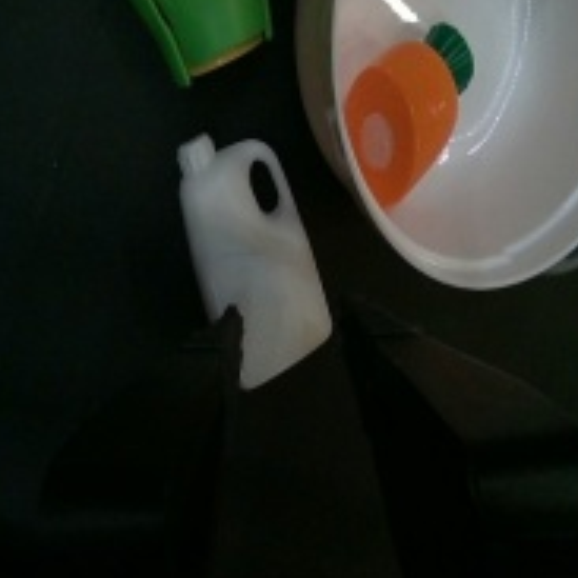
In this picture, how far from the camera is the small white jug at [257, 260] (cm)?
Close to 16.0 cm.
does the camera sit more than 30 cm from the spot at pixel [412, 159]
No
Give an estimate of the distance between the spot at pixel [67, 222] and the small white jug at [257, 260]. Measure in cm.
It comes to 6.4 cm.
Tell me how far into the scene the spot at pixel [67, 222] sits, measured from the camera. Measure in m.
Roughly 0.161 m.
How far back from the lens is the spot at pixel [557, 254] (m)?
0.157 m from the camera.
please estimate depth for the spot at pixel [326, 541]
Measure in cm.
Maybe 24.2 cm.
